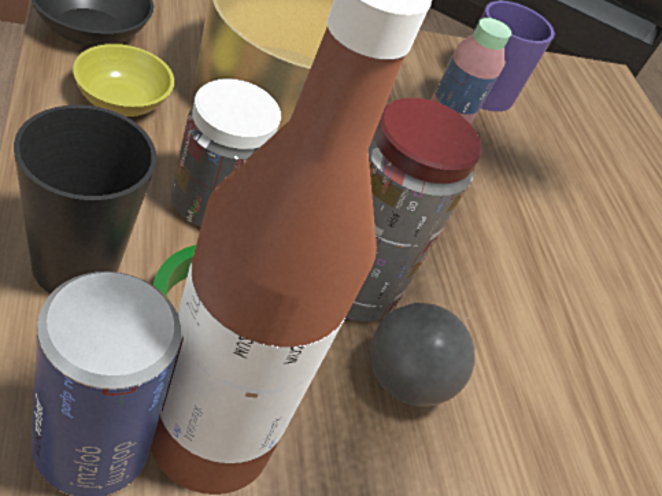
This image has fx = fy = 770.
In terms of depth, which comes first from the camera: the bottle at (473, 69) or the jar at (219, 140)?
jar
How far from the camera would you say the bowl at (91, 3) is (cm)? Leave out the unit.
70.9
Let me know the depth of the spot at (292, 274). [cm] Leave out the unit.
30.4
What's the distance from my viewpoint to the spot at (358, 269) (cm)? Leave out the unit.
31.9
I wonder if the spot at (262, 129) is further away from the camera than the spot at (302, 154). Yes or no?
Yes
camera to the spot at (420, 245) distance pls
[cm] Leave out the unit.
50.1
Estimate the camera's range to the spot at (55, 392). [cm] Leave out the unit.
34.2
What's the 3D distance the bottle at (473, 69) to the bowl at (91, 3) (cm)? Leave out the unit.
36.0
